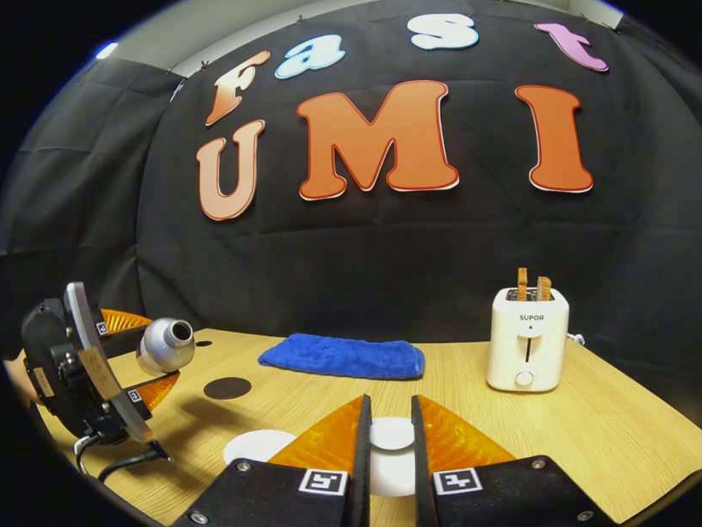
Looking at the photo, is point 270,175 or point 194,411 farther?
point 270,175

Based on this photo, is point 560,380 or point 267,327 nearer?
point 560,380

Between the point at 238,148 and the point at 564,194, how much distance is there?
83.7cm

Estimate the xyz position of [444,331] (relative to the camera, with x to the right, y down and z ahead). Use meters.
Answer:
(0.201, 0.167, 0.553)

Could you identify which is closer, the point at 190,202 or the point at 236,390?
the point at 236,390

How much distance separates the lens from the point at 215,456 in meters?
0.22

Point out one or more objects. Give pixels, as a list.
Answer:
- table (607,443)
- teacup lid (392,433)

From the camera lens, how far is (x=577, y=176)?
0.37 m

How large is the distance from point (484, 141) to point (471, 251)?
0.26 m

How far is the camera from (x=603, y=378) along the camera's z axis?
0.25m

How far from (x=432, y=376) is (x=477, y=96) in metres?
0.64

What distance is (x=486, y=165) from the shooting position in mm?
451

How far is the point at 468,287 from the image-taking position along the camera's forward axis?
51.4 centimetres

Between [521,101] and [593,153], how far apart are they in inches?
7.65

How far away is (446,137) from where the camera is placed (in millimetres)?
474

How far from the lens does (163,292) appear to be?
0.86 m

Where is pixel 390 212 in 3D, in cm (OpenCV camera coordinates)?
(8.0, -12.0, 55.1)

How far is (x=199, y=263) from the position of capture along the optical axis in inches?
30.72
